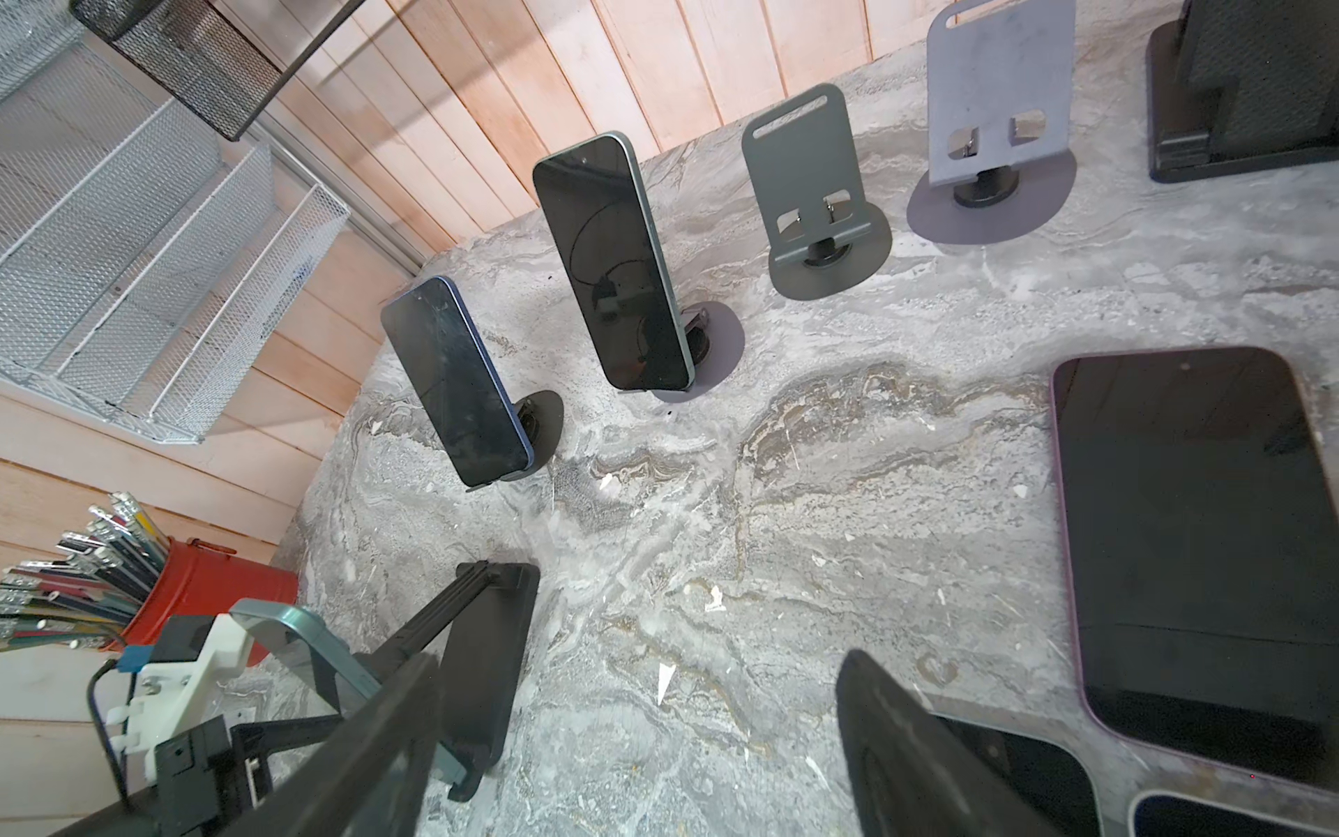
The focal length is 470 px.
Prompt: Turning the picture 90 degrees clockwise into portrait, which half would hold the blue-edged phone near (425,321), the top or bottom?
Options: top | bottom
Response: top

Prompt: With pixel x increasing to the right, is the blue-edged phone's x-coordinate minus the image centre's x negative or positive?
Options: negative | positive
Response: negative

